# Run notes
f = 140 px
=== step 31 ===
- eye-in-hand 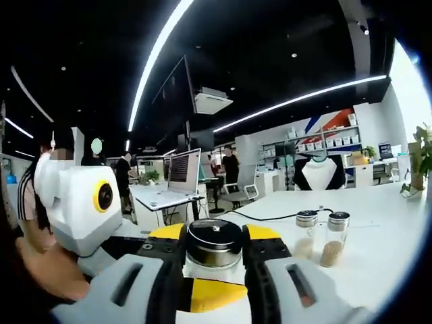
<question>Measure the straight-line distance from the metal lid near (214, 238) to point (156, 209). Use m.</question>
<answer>0.526</answer>
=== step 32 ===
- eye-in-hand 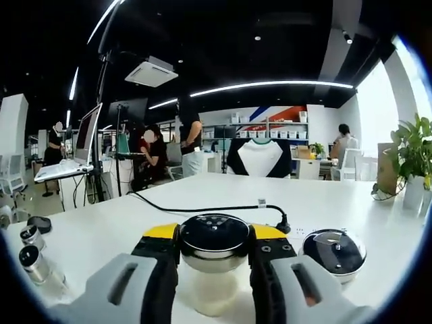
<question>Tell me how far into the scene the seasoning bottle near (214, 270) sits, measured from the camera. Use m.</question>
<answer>0.078</answer>
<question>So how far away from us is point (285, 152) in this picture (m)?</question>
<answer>0.891</answer>
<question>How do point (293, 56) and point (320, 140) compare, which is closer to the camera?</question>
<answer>point (293, 56)</answer>
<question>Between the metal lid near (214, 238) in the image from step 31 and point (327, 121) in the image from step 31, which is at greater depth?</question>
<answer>point (327, 121) in the image from step 31</answer>
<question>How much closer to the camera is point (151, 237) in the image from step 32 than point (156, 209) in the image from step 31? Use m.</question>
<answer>0.464</answer>
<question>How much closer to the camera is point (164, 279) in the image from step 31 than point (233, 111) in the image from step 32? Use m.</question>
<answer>5.253</answer>
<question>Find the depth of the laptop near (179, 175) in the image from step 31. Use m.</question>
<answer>0.846</answer>
